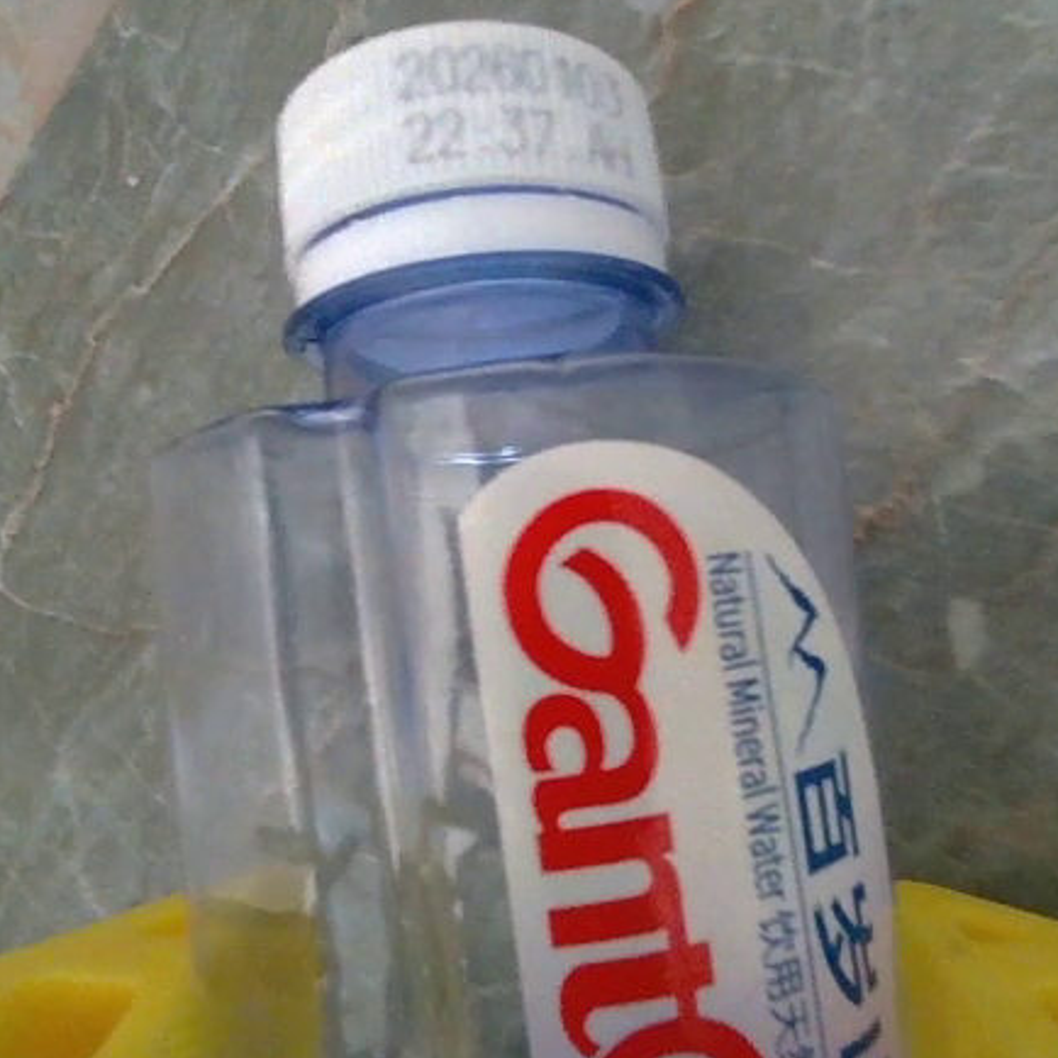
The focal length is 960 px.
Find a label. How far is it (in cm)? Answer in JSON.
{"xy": [691, 822], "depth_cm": 6.4}
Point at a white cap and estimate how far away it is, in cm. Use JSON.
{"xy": [479, 135], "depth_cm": 7.1}
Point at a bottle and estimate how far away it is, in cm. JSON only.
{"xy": [518, 725], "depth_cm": 6.3}
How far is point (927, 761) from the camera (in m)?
0.093
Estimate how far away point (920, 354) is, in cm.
9.2
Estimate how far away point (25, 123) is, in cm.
15.1
